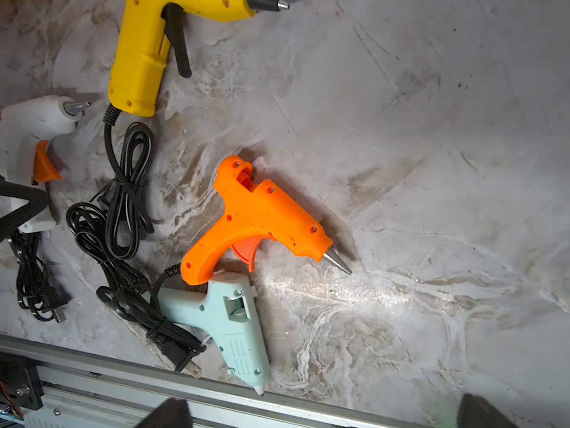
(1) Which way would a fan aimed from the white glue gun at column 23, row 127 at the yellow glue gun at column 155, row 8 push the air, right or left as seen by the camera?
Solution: Right.
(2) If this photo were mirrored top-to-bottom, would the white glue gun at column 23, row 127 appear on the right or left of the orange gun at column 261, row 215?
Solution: Left.
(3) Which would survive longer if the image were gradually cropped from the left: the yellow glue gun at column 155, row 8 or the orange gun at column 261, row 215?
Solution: The orange gun.
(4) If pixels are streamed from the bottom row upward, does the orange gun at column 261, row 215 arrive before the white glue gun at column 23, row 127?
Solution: Yes.
